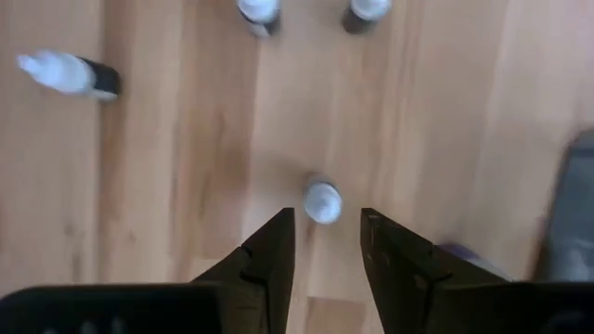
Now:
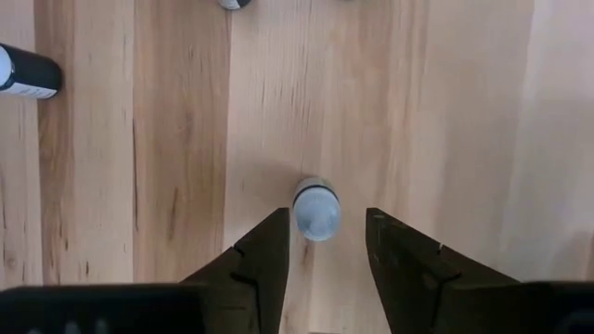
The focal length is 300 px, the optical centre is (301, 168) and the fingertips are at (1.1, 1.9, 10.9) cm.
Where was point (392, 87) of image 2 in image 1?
[385, 106]
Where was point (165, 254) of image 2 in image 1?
[196, 228]
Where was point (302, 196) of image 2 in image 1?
[310, 189]
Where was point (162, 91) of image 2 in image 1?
[201, 98]
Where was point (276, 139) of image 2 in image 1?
[290, 141]
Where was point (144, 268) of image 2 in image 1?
[178, 240]
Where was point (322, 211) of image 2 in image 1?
[325, 202]
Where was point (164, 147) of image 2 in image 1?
[199, 144]
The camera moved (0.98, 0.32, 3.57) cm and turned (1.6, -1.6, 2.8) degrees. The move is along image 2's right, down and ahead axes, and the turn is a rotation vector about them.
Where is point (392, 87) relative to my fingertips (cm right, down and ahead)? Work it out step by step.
Same point in image 1: (385, 106)
Lens distortion: small
Corrected for the turn = (385, 106) rotated by (-1.6, 1.6, -2.8) degrees = (391, 110)
Disparity in y = 110 - 87 = 23 px
Pixels from centre = 110 - 168 = -58 px
Depth = (focal length · move down - pixels from centre · move ahead) / disparity = (300 · 0.32 - (-58) · 3.57) / 23 = (96 - (-207.06)) / 23 = 303.06 / 23 = 13.2 cm
Right of the camera = (x - centre x) · depth / focal length = (392 - 301) · 13.2 / 300 = 4.0 cm
Down from the camera = (y - centre y) · depth / focal length = (87 - 168) · 13.2 / 300 = -3.6 cm
Offset = (right, down, depth) - fingertips = (4.0, -3.6, 13.2) - (1.1, 1.9, 10.9) = (2.9, -5.5, 2.3) cm
Is that point where the fingertips would close? no
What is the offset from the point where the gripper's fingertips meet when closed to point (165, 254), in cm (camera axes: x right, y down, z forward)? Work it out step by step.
Same point in image 1: (196, 228)
Lens distortion: small
Corrected for the turn = (196, 228) rotated by (-1.6, 1.6, -2.8) degrees = (208, 241)
Disparity in x = 208 - 165 = 43 px
Pixels from centre = 208 - 301 = -93 px
Depth = (focal length · move right - pixels from centre · move ahead) / disparity = (300 · 0.98 - (-93) · 3.57) / 43 = (294 - (-332.01)) / 43 = 626.01 / 43 = 14.6 cm
Right of the camera = (x - centre x) · depth / focal length = (165 - 301) · 14.6 / 300 = -6.6 cm
Down from the camera = (y - centre y) · depth / focal length = (254 - 168) · 14.6 / 300 = 4.2 cm
Offset = (right, down, depth) - fingertips = (-6.6, 4.2, 14.6) - (1.1, 1.9, 10.9) = (-7.7, 2.3, 3.7) cm
Is that point where the fingertips would close? no
